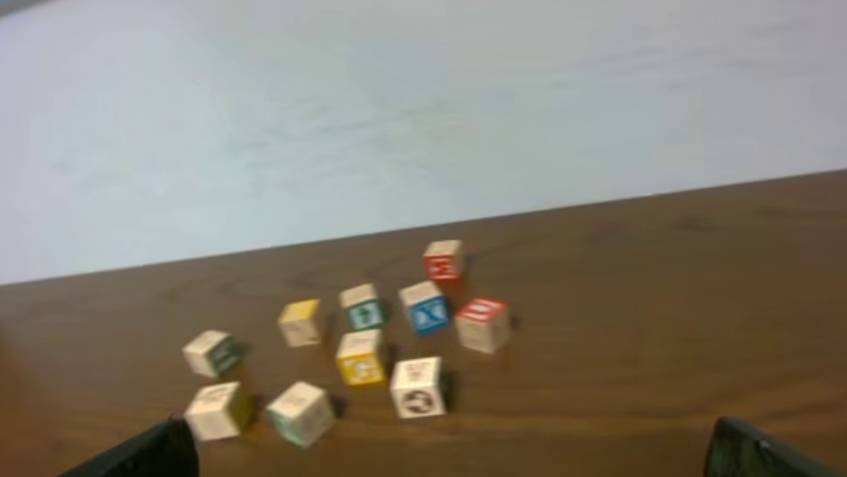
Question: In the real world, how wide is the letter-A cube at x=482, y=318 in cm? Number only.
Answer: 4.1

